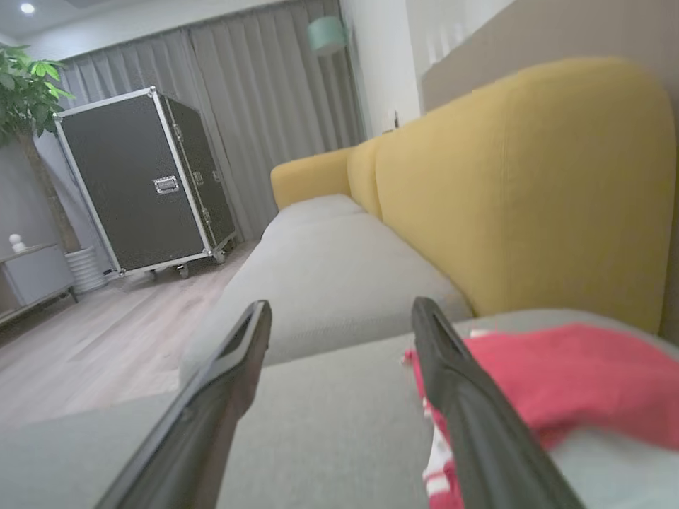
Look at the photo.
What is the direct line distance between the garment at (592, 375) and the surface at (153, 246)? Report lengths in millimeters. Roughly is fine. ~2813 millimetres
What's the range from the camera to the garment at (592, 375)? Report lengths in millimeters. Roughly is fine. The camera is 201 millimetres from the garment at (592, 375).
How far away does the surface at (478, 269) sit from the point where this was shot? Report lengths in millimeters. Roughly is fine. Maybe 623 millimetres.
Could you estimate how far the surface at (189, 145) is from the camera? Report lengths in millimeters. Roughly is fine. Roughly 2736 millimetres.
Check: the surface at (78, 263) nearer than 2000 millimetres to camera? No
quick check: the surface at (464, 131) or the surface at (153, 246) closer to cam? The surface at (464, 131), by the look of it.
Find the distance between the surface at (315, 401) and the camera. Report lengths in millimeters. Roughly is fine. Estimated at 339 millimetres.
camera to the surface at (97, 377) distance pls
Report lengths in millimeters. Roughly is fine. Its depth is about 1343 millimetres.
